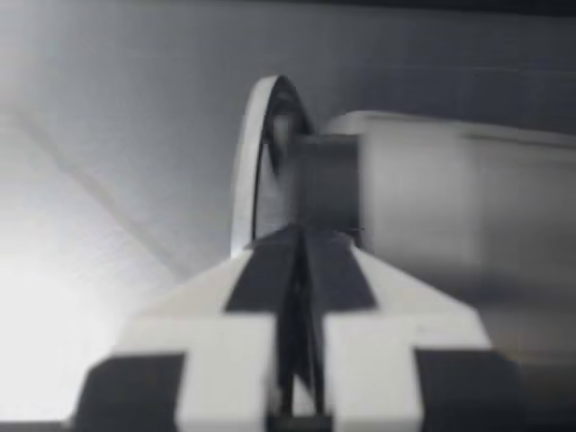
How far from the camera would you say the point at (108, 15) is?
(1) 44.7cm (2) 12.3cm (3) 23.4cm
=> 1
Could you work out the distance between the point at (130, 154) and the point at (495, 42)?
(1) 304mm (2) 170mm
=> 1
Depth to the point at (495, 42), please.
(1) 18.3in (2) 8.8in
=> 1
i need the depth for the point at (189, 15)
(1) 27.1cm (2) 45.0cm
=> 2
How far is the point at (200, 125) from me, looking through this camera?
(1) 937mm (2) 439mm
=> 2
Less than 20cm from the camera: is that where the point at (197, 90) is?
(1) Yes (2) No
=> 2
